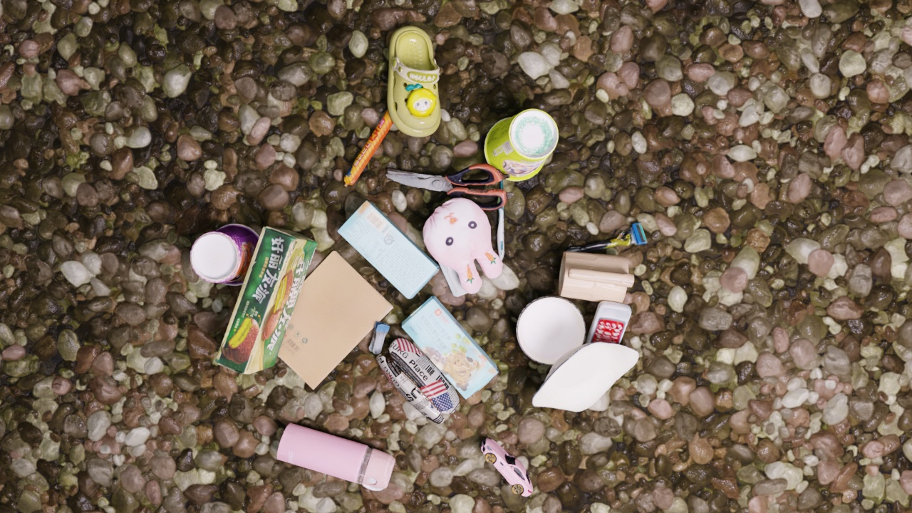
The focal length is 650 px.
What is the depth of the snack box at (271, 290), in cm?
110.1
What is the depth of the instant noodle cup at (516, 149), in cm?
107.1
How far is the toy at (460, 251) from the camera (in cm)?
110.9
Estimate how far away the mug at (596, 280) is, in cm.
108.7
